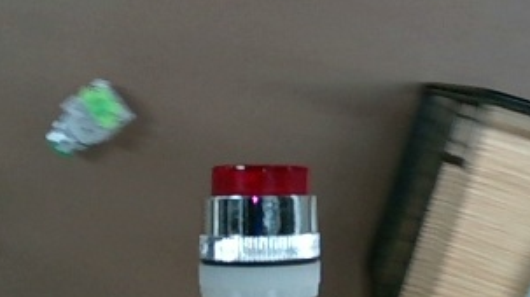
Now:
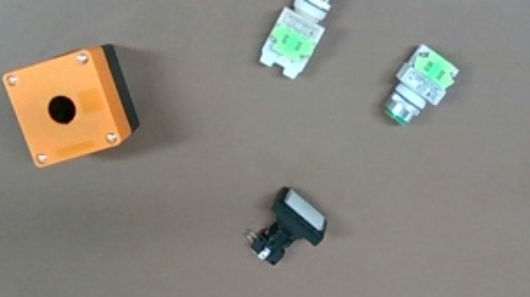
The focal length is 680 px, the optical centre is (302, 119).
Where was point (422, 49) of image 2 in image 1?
[96, 82]
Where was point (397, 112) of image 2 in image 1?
[55, 139]
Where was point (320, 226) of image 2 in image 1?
out of view
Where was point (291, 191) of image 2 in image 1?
out of view
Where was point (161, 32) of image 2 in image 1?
out of view
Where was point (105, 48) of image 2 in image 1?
out of view
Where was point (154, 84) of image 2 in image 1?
out of view
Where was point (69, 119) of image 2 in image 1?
out of view
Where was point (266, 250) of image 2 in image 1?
out of view
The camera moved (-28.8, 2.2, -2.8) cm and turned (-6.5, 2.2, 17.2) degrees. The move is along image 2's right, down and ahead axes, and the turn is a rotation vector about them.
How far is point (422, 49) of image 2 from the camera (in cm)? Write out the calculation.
In image 1: (96, 82)
Lens distortion: small
With the camera's turn undone = (96, 82) rotated by (6.5, -2.2, -17.2) degrees = (52, 72)
Shift in x = 52 - 422 = -370 px
Pixels from centre = 52 - 302 = -250 px
Depth = (focal length × move right - pixels from centre × move ahead) / shift = (680 × (-28.8) - (-250) × (-2.8)) / (-370) = (-19584 - 700) / (-370) = -20284 / (-370) = 54.8 cm
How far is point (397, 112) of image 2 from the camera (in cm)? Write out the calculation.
In image 1: (55, 139)
Lens distortion: small
With the camera's turn undone = (55, 139) rotated by (6.5, -2.2, -17.2) degrees = (32, 140)
Shift in x = 32 - 397 = -365 px
Pixels from centre = 32 - 302 = -270 px
Depth = (focal length × move right - pixels from centre × move ahead) / shift = (680 × (-28.8) - (-270) × (-2.8)) / (-365) = (-19584 - 756) / (-365) = -20340 / (-365) = 55.7 cm
